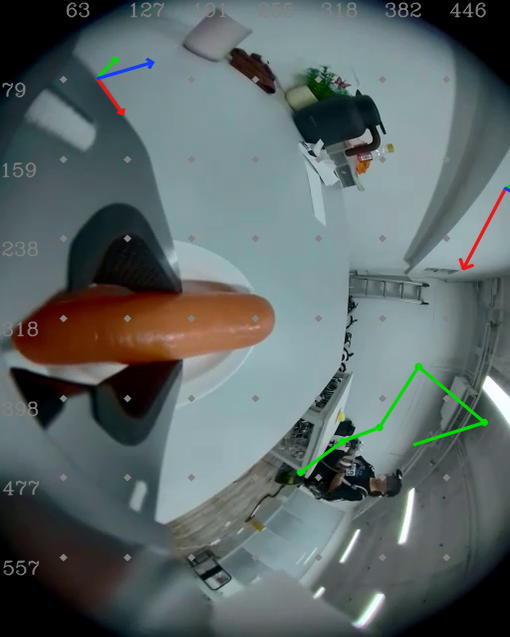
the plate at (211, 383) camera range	13.1 cm
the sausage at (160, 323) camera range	7.3 cm
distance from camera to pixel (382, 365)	241.5 cm
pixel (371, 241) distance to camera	126.4 cm
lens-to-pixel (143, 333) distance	6.9 cm
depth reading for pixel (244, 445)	19.5 cm
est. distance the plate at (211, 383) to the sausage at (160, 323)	8.2 cm
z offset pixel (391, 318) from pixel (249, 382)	203.5 cm
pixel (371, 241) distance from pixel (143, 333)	197.1 cm
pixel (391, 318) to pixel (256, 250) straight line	327.6 cm
